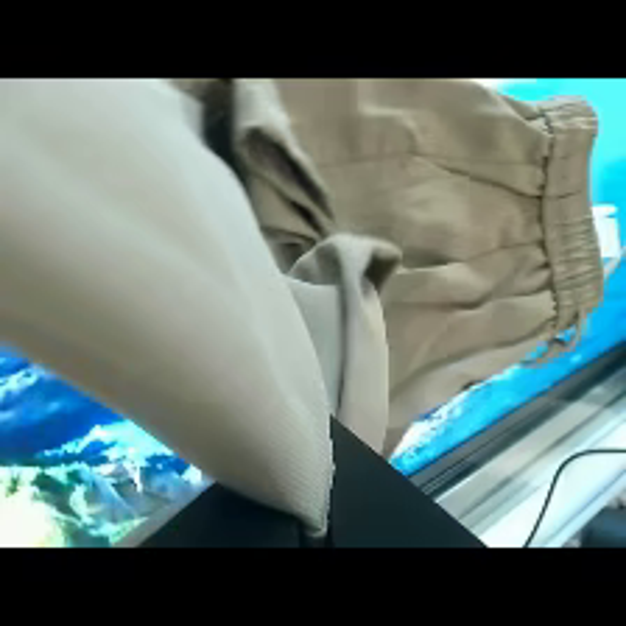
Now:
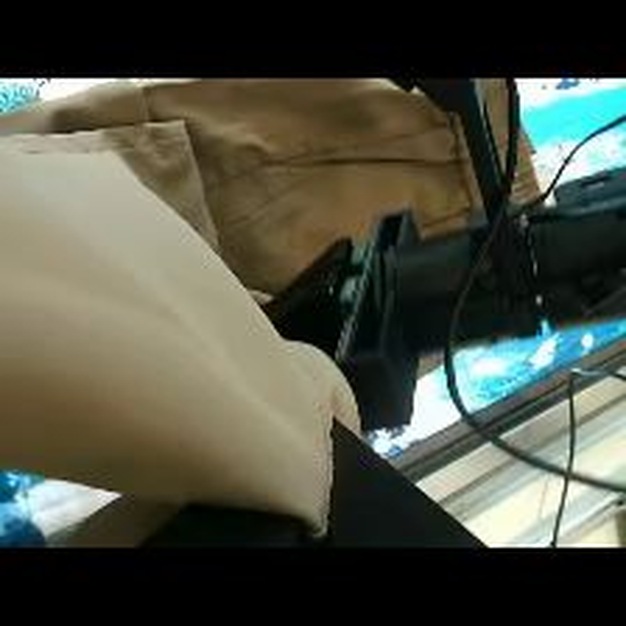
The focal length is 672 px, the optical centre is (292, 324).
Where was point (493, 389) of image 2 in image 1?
[430, 451]
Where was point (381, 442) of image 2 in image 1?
hidden
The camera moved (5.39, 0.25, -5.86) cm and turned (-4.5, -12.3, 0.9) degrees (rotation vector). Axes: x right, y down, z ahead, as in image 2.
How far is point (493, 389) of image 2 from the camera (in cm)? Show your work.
Same point in image 1: (430, 451)
Lens distortion: small
With the camera's turn undone = (430, 451) rotated by (4.5, 12.3, -0.9) degrees = (589, 400)
Disparity in x = 589 - 493 = 96 px
Pixels from centre = 589 - 292 = 297 px
Depth = (focal length * move right - pixels from centre * move ahead) / disparity = (672 * 5.39 - 297 * (-5.86)) / 96 = (3622.08 - (-1740.42)) / 96 = 5362.5 / 96 = 55.9 cm
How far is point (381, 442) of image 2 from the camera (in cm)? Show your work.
Same point in image 1: hidden, so can't triangulate
Estimated depth ≈ 51.2 cm
